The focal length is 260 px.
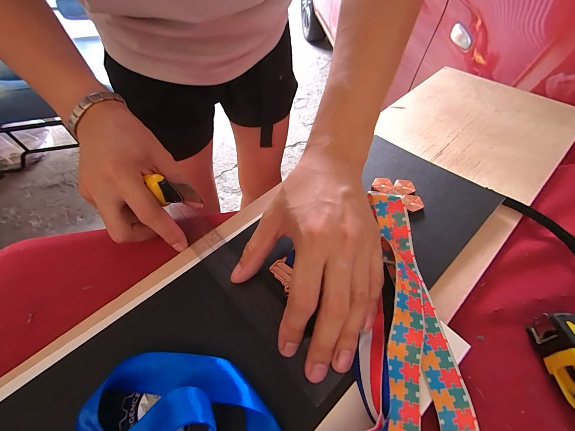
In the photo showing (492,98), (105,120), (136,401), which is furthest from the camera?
(492,98)

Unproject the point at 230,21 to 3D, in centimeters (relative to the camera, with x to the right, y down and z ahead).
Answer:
(-7.9, -27.0, 36.5)

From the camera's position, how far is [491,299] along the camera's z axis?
213 millimetres

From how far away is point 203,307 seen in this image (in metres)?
0.213

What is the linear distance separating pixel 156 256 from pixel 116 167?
86mm

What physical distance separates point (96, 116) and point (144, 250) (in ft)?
0.428

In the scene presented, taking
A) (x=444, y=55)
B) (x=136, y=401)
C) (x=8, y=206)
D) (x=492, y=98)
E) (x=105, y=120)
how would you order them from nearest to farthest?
(x=136, y=401) < (x=105, y=120) < (x=492, y=98) < (x=444, y=55) < (x=8, y=206)

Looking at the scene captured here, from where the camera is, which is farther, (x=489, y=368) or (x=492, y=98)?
(x=492, y=98)

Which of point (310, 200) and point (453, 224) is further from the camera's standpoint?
point (453, 224)

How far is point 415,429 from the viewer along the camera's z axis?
16.4 cm

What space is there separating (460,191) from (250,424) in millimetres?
274

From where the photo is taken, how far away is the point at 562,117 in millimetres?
339

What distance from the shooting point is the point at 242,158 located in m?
0.596

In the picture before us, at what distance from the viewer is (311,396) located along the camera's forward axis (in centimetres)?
17.7

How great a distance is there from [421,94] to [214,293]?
15.47 inches

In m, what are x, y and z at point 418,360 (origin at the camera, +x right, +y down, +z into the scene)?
(0.089, 0.099, 0.180)

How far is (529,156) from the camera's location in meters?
0.299

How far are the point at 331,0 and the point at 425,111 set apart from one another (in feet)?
4.871

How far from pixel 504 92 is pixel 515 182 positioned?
19.7cm

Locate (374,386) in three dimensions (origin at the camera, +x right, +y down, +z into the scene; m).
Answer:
(0.053, 0.105, 0.161)

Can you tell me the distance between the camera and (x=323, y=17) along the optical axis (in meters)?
1.747

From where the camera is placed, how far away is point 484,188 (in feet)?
0.876

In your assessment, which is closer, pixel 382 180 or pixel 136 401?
pixel 136 401
